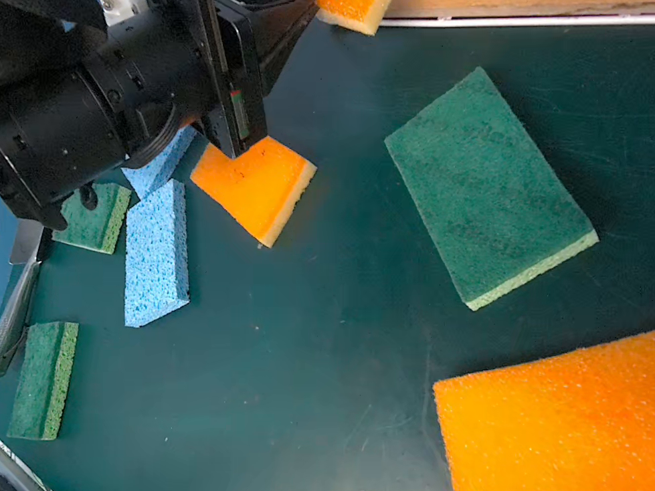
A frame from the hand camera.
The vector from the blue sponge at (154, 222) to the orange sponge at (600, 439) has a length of 396 millimetres.
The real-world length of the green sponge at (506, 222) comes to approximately 119 millimetres.
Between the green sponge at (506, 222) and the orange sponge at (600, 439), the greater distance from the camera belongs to the green sponge.
